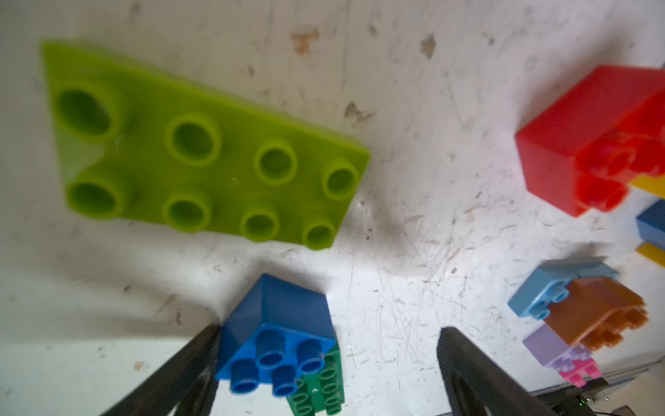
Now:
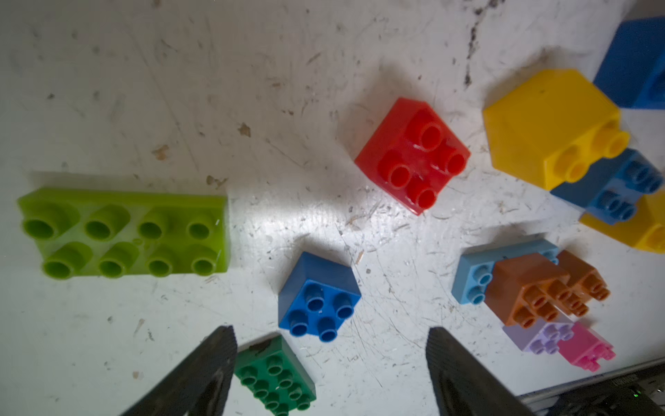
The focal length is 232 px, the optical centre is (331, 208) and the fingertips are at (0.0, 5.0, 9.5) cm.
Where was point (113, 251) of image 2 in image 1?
[200, 185]
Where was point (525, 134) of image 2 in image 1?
out of view
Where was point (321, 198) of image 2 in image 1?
[458, 173]
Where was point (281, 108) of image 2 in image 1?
[485, 29]
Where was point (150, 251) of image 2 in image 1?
[256, 198]
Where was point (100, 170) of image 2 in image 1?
[198, 41]
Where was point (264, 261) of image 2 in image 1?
[360, 240]
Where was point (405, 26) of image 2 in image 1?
out of view
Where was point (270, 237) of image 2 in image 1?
[380, 212]
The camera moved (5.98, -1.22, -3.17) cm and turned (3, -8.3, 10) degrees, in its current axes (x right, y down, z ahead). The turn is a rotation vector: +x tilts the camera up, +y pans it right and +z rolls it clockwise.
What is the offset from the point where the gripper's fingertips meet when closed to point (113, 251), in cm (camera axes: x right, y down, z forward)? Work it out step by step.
Same point in image 1: (200, 185)
Lens distortion: small
Corrected for the turn = (200, 185) rotated by (-3, 8.3, -10) degrees = (240, 217)
Disparity in x = 240 - 113 = 127 px
Pixels from centre = 240 - 331 = -91 px
Depth = (focal length × move right - pixels from centre × move ahead) / disparity = (232 × 5.98 - (-91) × (-3.17)) / 127 = (1387.36 - 288.47) / 127 = 1098.89 / 127 = 8.7 cm
Right of the camera = (x - centre x) × depth / focal length = (113 - 331) × 8.7 / 232 = -8.2 cm
Down from the camera = (y - centre y) × depth / focal length = (251 - 208) × 8.7 / 232 = 1.6 cm
Offset = (right, down, depth) - fingertips = (-8.2, 1.6, 8.7) - (0.0, 5.0, 9.5) = (-8.2, -3.4, -0.8) cm
Is that point where the fingertips would close? no
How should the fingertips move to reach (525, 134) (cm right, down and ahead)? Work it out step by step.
Same point in image 1: out of view, so can't triangulate
Depth ≈ 9.4 cm
Right of the camera ≈ 7.9 cm
Down from the camera ≈ -2.8 cm
Offset = (right, down, depth) - fingertips = (7.9, -2.8, 9.4) - (0.0, 5.0, 9.5) = (7.9, -7.8, -0.1) cm
Is that point where the fingertips would close? no
